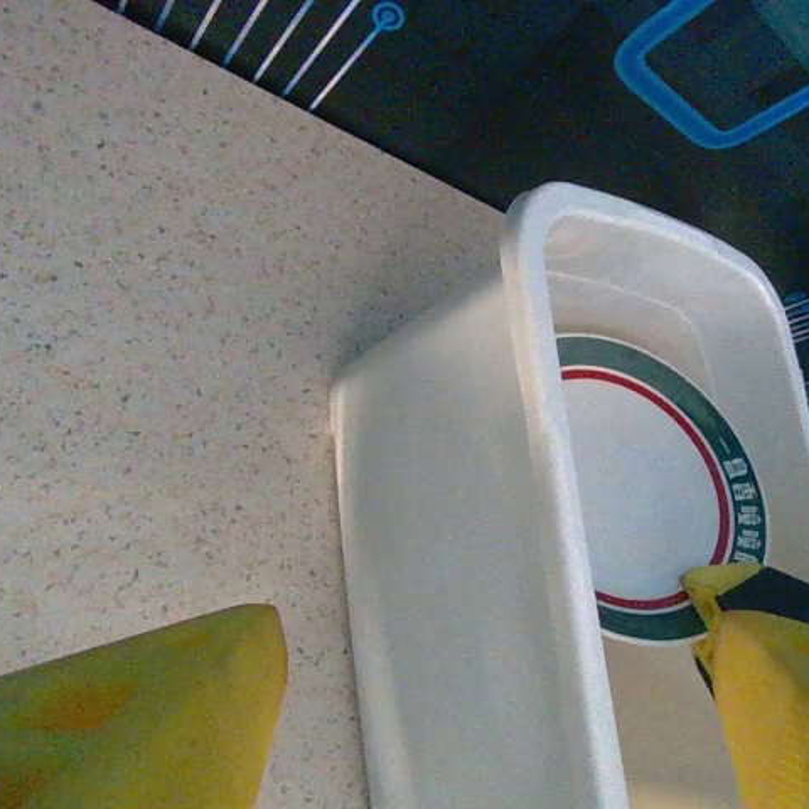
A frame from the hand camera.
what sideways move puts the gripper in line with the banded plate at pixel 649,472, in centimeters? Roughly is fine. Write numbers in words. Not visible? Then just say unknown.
eight centimetres to the right
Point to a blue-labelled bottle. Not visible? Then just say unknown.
unknown
